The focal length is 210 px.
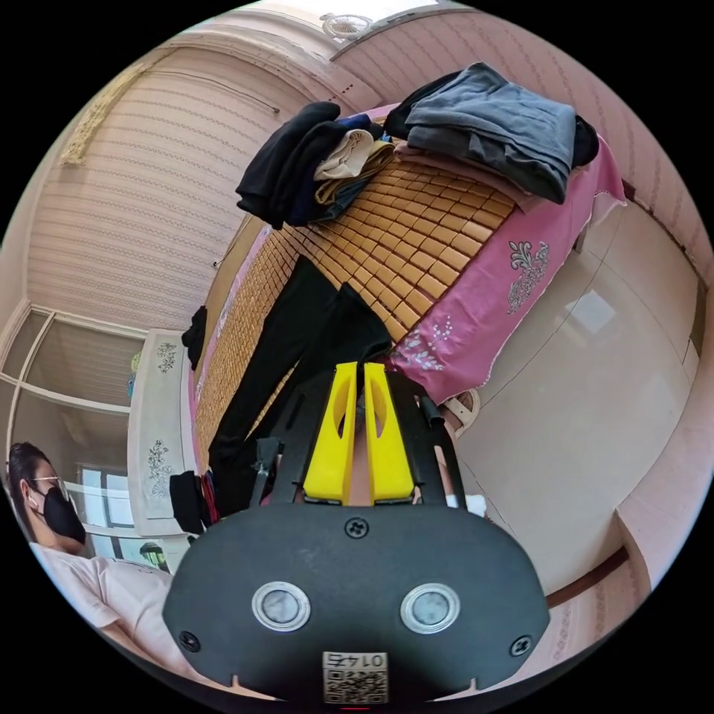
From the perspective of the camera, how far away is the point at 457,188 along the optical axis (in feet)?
0.810

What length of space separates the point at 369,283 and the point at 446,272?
137 millimetres

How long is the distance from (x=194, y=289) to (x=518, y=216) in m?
2.416

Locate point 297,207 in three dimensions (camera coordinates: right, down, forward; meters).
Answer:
(-0.131, -0.338, 0.365)

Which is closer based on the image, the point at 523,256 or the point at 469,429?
the point at 523,256

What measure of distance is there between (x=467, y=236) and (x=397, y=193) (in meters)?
0.202

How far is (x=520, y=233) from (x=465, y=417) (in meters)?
0.604

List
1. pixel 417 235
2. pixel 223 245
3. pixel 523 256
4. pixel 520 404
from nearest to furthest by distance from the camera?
1. pixel 523 256
2. pixel 417 235
3. pixel 520 404
4. pixel 223 245

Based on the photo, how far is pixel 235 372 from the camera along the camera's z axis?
0.742m

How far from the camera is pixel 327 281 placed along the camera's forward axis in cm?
41.3

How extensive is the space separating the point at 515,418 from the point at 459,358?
0.509m

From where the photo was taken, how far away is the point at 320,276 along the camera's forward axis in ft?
1.420

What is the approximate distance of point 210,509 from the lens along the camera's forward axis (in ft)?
2.364

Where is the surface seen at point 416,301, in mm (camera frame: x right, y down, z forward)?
(80, -88, 276)

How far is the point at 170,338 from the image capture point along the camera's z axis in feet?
5.485

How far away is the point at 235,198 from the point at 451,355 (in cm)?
212.8

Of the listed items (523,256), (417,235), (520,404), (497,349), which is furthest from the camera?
(520,404)

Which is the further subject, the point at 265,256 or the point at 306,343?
the point at 265,256

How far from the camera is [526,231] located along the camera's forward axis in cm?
20.0

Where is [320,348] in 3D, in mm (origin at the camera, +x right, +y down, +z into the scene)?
(-70, -31, 382)

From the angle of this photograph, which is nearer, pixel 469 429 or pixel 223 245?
pixel 469 429

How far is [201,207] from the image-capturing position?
118.9cm

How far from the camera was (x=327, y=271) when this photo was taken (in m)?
0.425
